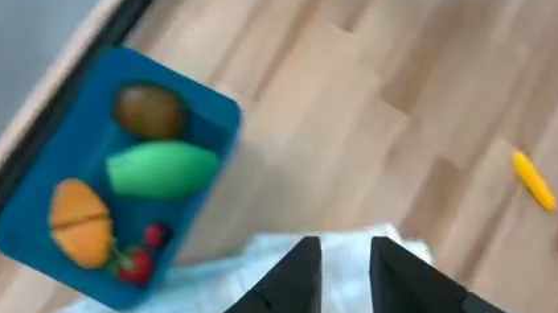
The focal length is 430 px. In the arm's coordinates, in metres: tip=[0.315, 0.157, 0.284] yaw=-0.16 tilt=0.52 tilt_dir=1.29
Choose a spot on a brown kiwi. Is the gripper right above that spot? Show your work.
Brown kiwi: pixel (148, 107)
Spot straight below the gripper: (304, 258)
Error right in the image ≈ -0.133 m
Error up in the image ≈ 0.127 m
Image right, in the arm's axes = (cos(yaw), sin(yaw)) = (cos(-0.16), sin(-0.16)) = (0.987, -0.159)
Image up, in the arm's axes = (-sin(yaw), cos(yaw)) = (0.159, 0.987)
Move = error right × image right + error up × image up = -0.133 × (0.987, -0.159) + 0.127 × (0.159, 0.987) = (-0.111, 0.146) m
New position = tip + move = (0.315, 0.157) + (-0.111, 0.146) = (0.204, 0.303) m
Distance to move = √((-0.111)² + 0.146²) = 0.183 m
Lined up (within 0.02 m)? 0.183 ≥ 0.02, so no
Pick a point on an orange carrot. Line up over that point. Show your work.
Orange carrot: pixel (79, 222)
Spot straight below the gripper: (304, 258)
Error right in the image ≈ -0.188 m
Error up in the image ≈ 0.030 m
Image right, in the arm's axes = (cos(yaw), sin(yaw)) = (cos(-0.16), sin(-0.16)) = (0.987, -0.159)
Image up, in the arm's axes = (-sin(yaw), cos(yaw)) = (0.159, 0.987)
Move = error right × image right + error up × image up = -0.188 × (0.987, -0.159) + 0.030 × (0.159, 0.987) = (-0.181, 0.060) m
New position = tip + move = (0.315, 0.157) + (-0.181, 0.060) = (0.134, 0.217) m
Distance to move = √((-0.181)² + 0.060²) = 0.191 m
Lined up before moving (within 0.02 m)? 0.191 ≥ 0.02, so no
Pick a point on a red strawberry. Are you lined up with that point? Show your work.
Red strawberry: pixel (140, 256)
Spot straight below the gripper: (304, 258)
Error right in the image ≈ -0.140 m
Error up in the image ≈ 0.003 m
Image right, in the arm's axes = (cos(yaw), sin(yaw)) = (cos(-0.16), sin(-0.16)) = (0.987, -0.159)
Image up, in the arm's axes = (-sin(yaw), cos(yaw)) = (0.159, 0.987)
Move = error right × image right + error up × image up = -0.140 × (0.987, -0.159) + 0.003 × (0.159, 0.987) = (-0.138, 0.025) m
New position = tip + move = (0.315, 0.157) + (-0.138, 0.025) = (0.177, 0.182) m
Distance to move = √((-0.138)² + 0.025²) = 0.140 m
Lined up (within 0.02 m)? 0.140 ≥ 0.02, so no
